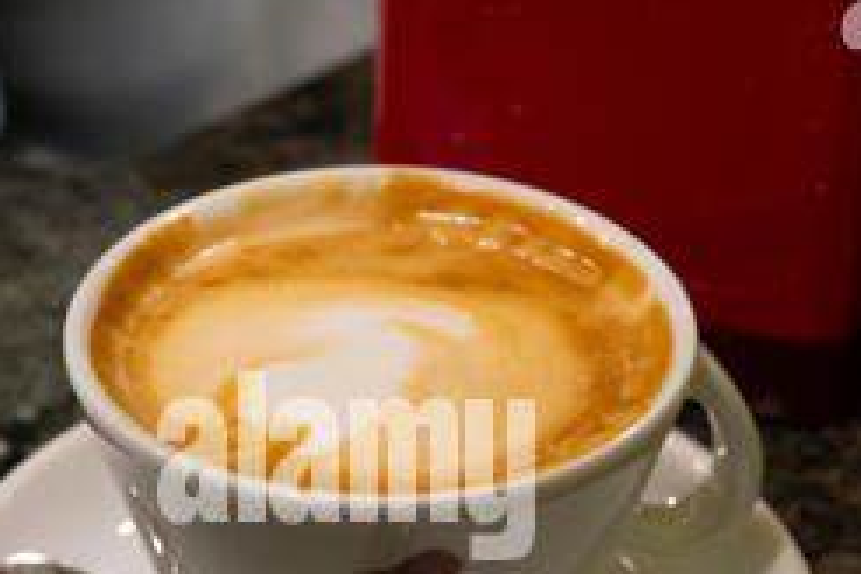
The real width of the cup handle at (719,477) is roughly 2.1 centimeters.
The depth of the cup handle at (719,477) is 46.3 centimeters.
